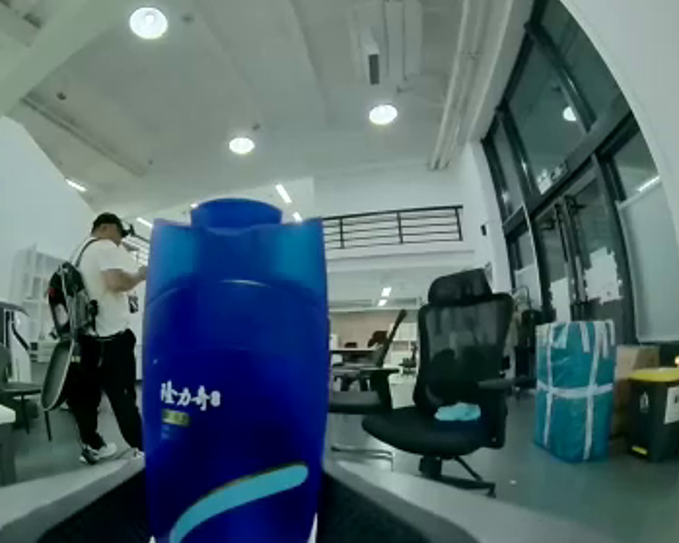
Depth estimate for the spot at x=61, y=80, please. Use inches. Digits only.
134.6

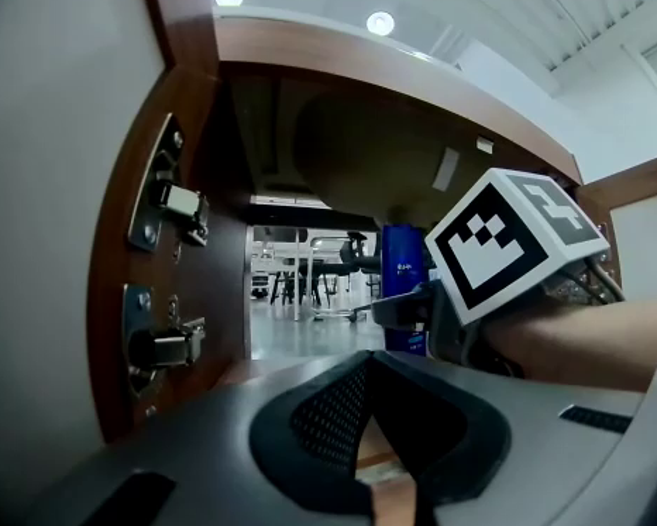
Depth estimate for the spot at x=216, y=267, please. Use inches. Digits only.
9.7

